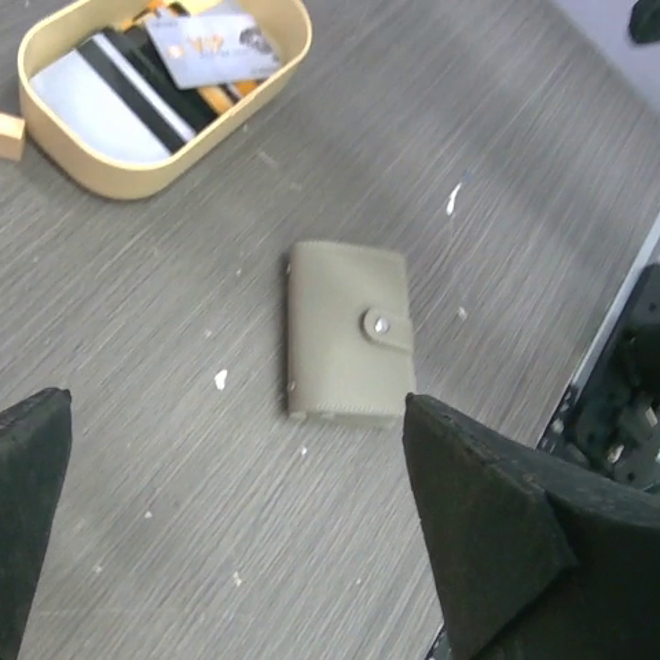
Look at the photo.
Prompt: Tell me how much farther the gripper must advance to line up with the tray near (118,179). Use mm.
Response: 183

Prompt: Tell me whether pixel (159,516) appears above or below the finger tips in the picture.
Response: below

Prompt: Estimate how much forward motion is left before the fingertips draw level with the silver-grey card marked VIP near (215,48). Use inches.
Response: 11.9

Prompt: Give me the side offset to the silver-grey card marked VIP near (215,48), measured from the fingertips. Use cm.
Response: left by 1.7

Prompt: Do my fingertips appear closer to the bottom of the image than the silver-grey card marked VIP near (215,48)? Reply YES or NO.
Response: YES

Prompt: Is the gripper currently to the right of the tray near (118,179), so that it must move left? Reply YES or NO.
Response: YES

